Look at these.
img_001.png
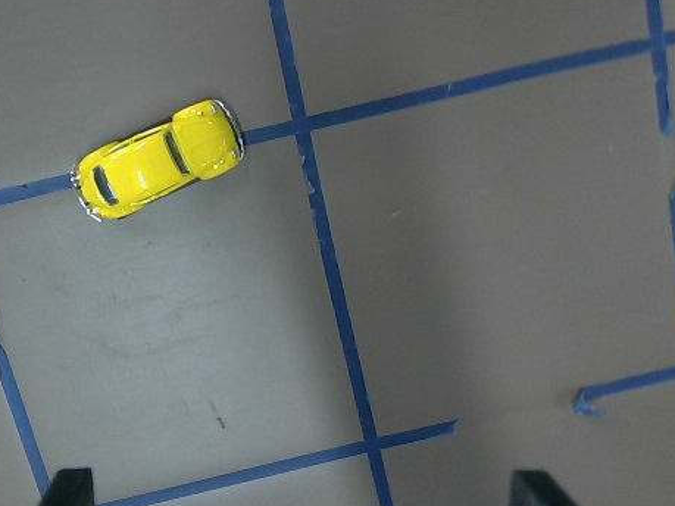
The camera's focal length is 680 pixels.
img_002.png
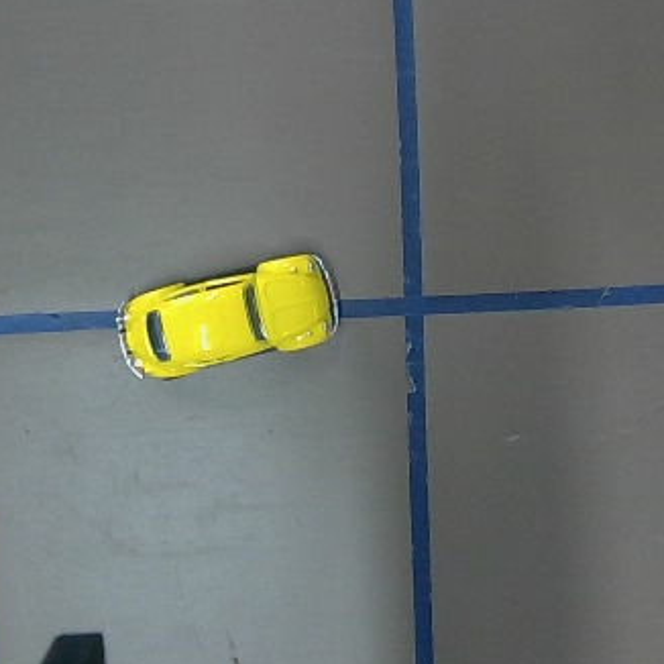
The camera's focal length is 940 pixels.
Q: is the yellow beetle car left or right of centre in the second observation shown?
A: left
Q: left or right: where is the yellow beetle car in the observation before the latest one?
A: left
